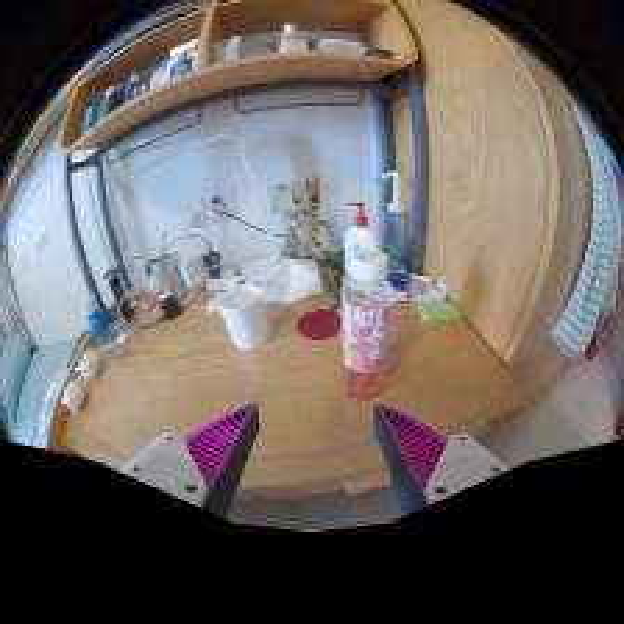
Prompt: If the bottle at pixel x=363, y=296 were shoved sideways into the white cup, which side of the bottle at pixel x=363, y=296 would take the hit, left or right, as the camera sees it?
Response: left

Prompt: Starting at the bottle at pixel x=363, y=296 in the picture, which direction, left or right, leads horizontally to the white cup?
Response: left

Prompt: If a second camera were placed far out along the first camera's view direction, facing back at it, which object would it see as closer, the bottle at pixel x=363, y=296 or the white cup?
Response: the white cup

